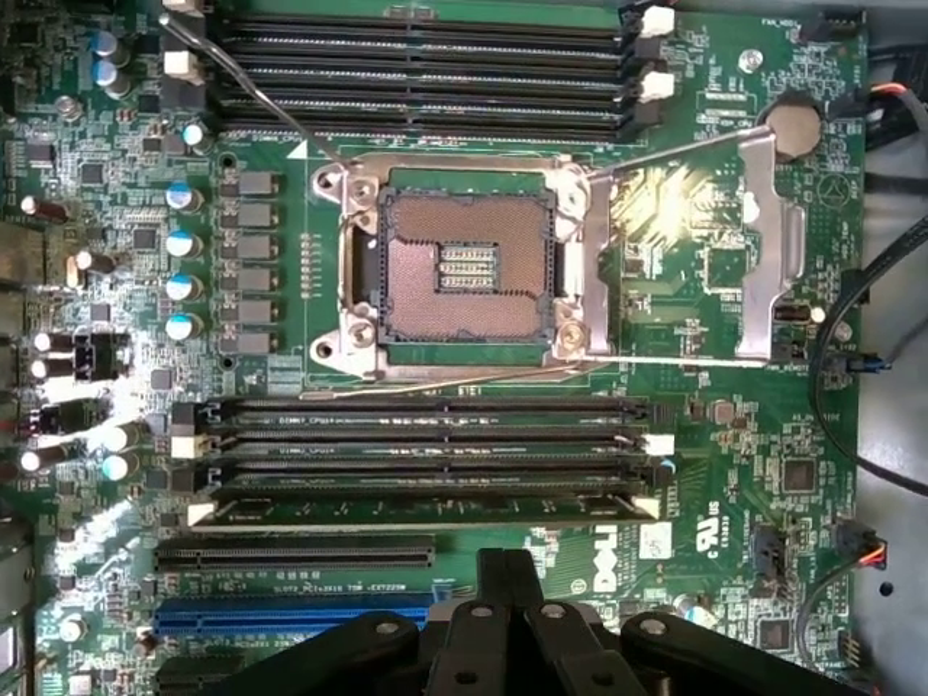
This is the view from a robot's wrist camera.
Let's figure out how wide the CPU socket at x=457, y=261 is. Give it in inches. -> 2.3 inches, roughly.
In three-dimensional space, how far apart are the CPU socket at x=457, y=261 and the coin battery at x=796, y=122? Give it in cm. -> Approximately 12.8 centimeters.
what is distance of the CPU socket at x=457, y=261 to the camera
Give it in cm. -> Approximately 19.3 centimeters.
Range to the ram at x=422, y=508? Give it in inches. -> Maybe 7.2 inches.
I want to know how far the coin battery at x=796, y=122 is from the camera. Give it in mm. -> Maybe 196 millimeters.
